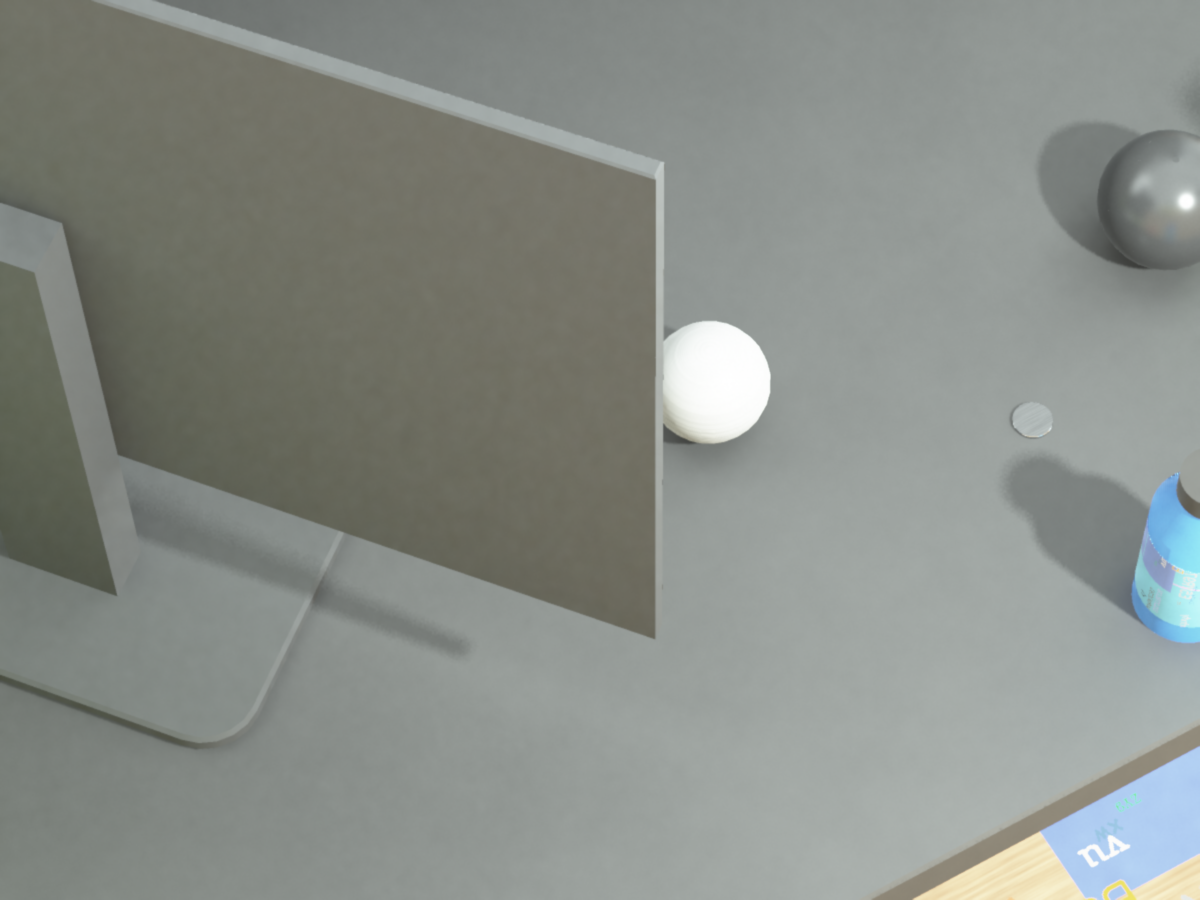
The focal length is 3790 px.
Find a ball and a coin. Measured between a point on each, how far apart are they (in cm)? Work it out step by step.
Ball: at (1154, 200), depth ≈ 177.1 cm
Coin: at (1032, 420), depth ≈ 177.8 cm
Difference in the image plane ≈ 11.7 cm
Depth difference = 177.8 − 177.1 = 0.7 cm
Straight-line distance = √(difference in the image plane² + depth difference²) = √(11.7² + 0.7²) = 11.7 cm
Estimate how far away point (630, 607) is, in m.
1.600
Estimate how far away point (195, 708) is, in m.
1.697
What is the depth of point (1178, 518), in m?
1.650
